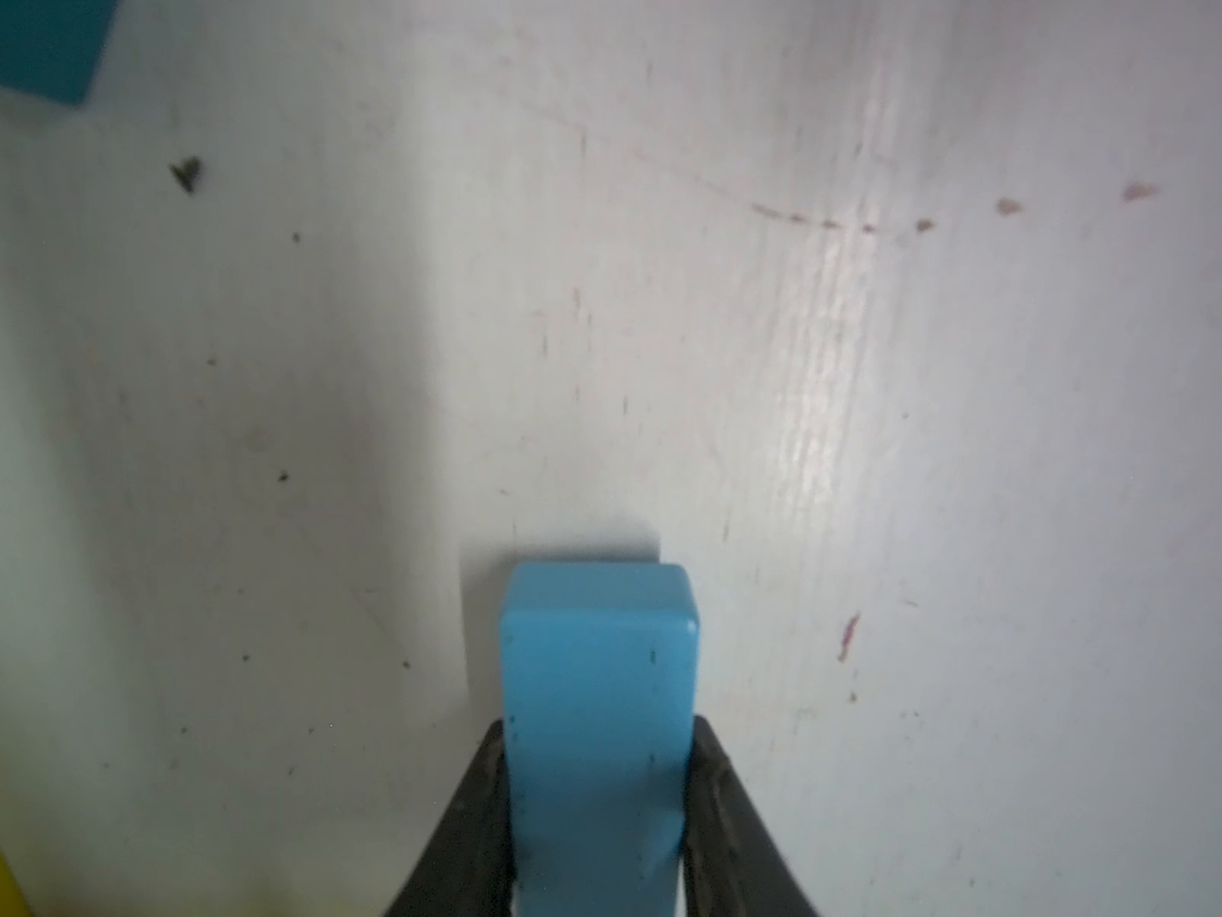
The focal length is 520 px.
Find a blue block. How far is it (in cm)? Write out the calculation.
Location: (597, 632)
Edges: (505, 740), (691, 740)
Size in the image = 691 - 505 = 186 px
Real size ≈ 2.8 cm
Distance from the camera = focal length × real size / size in the image = 520 × 2.8 / 186 = 7.8 cm
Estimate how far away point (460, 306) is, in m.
0.08
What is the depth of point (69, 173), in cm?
7.0
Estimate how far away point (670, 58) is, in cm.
6.7
